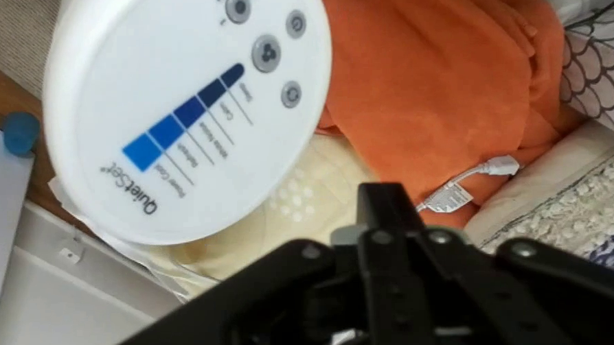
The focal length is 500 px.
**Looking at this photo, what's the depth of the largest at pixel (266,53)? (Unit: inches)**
Approximately 8.5in.

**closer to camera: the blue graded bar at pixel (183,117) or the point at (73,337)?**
Looks like the blue graded bar at pixel (183,117).

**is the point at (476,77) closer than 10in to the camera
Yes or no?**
No

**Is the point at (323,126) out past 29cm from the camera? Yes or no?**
Yes

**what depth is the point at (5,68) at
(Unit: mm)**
That's 1062mm.

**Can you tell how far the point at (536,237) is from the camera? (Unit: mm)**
653mm, roughly.

